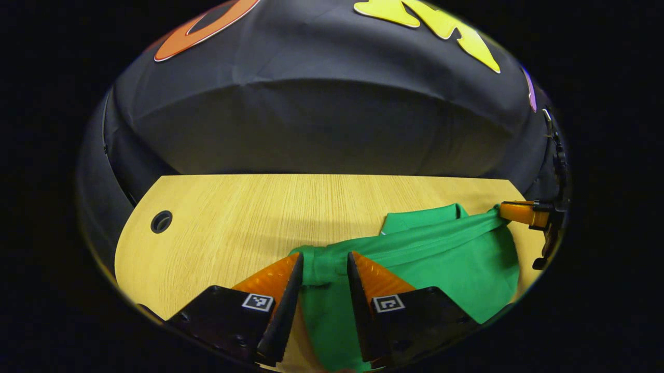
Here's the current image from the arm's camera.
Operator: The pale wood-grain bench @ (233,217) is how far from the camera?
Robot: About 18.7 cm from the camera.
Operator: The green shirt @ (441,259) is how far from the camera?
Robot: About 14.5 cm from the camera.
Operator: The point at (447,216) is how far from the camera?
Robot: About 19.4 cm from the camera.
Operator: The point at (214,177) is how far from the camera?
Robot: About 25.3 cm from the camera.
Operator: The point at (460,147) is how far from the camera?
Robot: About 23.3 cm from the camera.
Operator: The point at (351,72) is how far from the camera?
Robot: About 15.0 cm from the camera.
